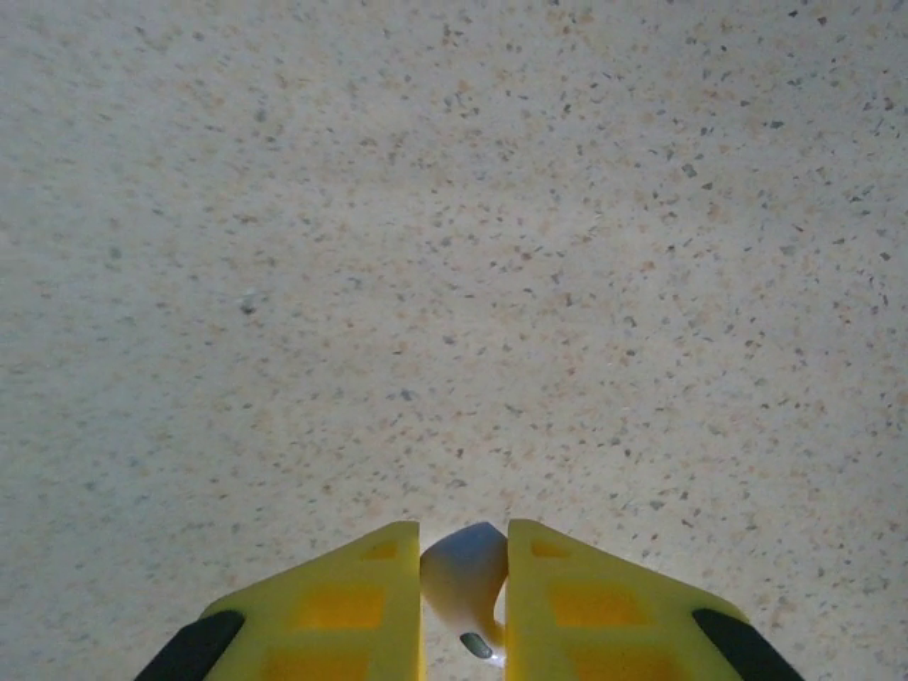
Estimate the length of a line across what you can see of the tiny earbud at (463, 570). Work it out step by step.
Real size ≈ 1.7 cm
Opposite edges: (463, 528), (463, 641)
Size in the image = 641 - 528 = 113 px
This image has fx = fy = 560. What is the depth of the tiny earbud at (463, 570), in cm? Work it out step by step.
Depth = focal length × real size / size in the image = 560 × 1.7 / 113 = 8.4 cm
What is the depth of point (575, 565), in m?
0.074
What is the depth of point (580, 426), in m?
0.196
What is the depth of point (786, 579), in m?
0.188
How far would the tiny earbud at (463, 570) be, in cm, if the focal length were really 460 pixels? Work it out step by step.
Depth = focal length × real size / size in the image = 460 × 1.7 / 113 = 6.9 cm
